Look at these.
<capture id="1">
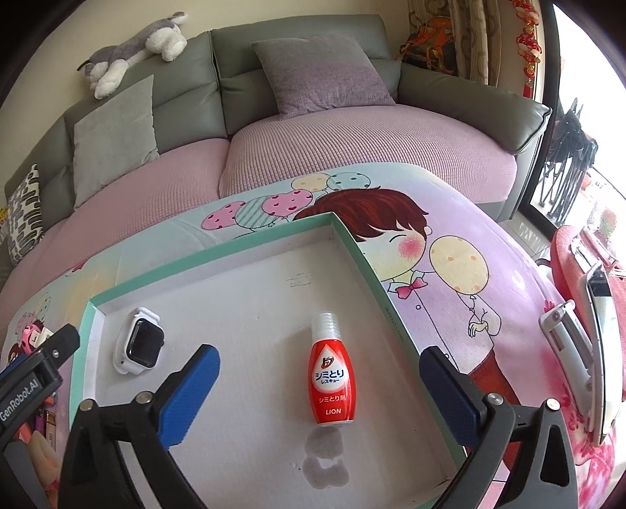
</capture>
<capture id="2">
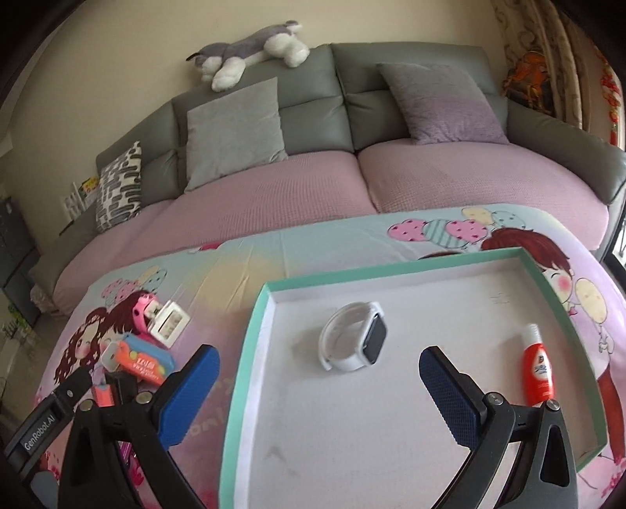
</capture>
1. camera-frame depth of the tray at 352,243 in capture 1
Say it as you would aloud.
nineteen centimetres
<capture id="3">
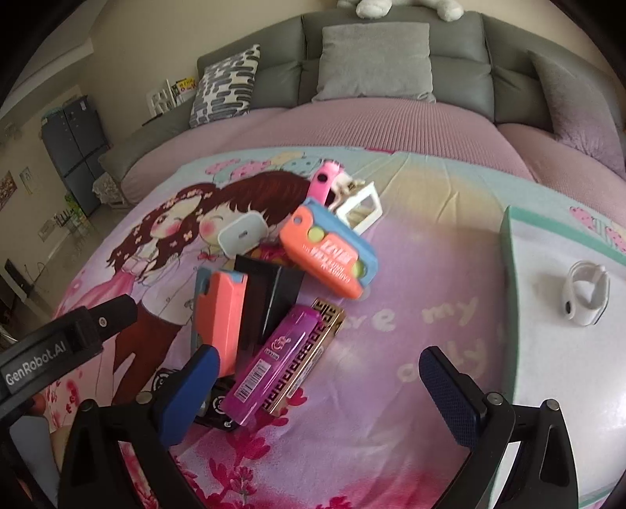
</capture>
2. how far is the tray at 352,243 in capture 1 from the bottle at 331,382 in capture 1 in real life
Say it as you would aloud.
eleven centimetres
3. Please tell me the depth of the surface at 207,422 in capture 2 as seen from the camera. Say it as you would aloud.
eighteen centimetres
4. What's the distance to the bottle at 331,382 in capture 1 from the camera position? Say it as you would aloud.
thirteen centimetres
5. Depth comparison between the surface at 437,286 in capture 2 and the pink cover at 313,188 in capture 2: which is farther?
the pink cover at 313,188 in capture 2
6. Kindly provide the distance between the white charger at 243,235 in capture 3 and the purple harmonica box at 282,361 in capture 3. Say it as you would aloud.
eleven centimetres
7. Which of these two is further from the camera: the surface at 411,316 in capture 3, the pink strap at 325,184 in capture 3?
the pink strap at 325,184 in capture 3
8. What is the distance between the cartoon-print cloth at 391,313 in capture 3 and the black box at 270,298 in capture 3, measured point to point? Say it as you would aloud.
eight centimetres
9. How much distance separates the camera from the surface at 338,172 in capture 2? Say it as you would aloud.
fifty-seven centimetres
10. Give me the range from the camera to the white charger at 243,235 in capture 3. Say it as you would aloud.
nineteen centimetres
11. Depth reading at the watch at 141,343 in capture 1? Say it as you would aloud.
fifteen centimetres
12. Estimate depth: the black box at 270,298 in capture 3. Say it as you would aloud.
fourteen centimetres
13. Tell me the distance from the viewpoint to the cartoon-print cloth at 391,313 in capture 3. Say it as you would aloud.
sixteen centimetres
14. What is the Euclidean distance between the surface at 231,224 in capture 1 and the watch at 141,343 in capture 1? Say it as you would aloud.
seventeen centimetres
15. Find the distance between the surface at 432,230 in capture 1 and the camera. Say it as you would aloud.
twenty-two centimetres
